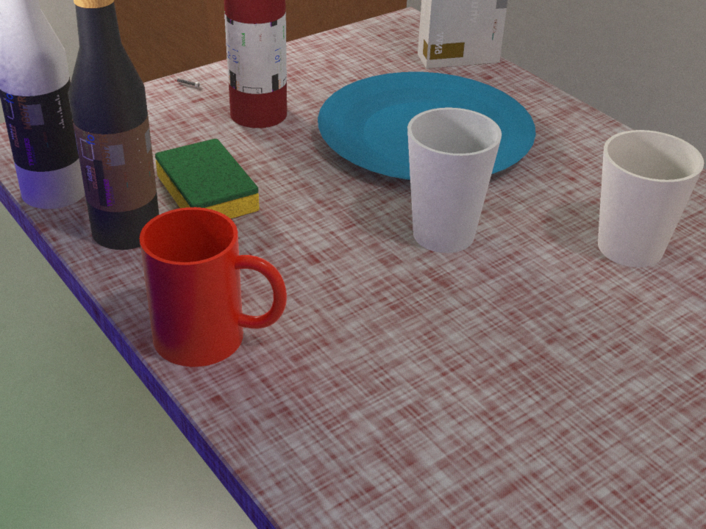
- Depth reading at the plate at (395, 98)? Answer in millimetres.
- 1068 mm.
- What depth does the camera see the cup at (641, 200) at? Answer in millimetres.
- 805 mm.
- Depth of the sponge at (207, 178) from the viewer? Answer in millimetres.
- 899 mm.
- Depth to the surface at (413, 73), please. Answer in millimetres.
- 1095 mm.
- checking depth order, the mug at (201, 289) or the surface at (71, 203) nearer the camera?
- The mug at (201, 289).
